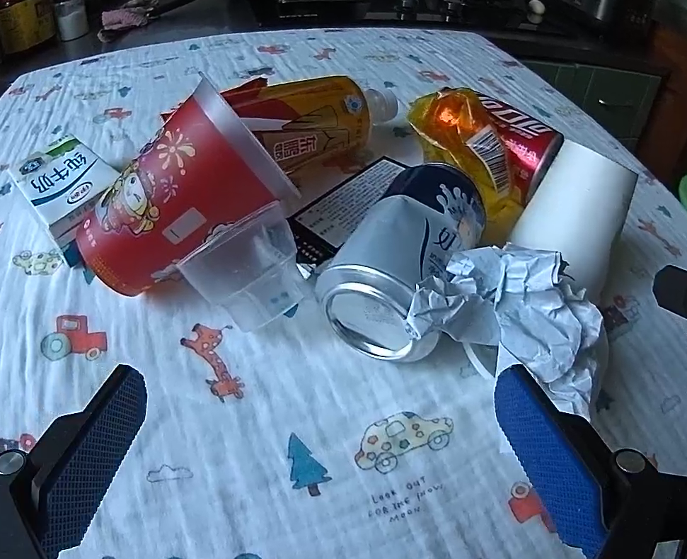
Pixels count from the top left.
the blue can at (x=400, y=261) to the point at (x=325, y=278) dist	1.5 inches
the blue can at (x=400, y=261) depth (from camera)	7.6 inches
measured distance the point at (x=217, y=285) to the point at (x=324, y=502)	4.6 inches
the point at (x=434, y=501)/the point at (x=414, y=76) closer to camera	the point at (x=434, y=501)
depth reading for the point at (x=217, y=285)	8.2 inches
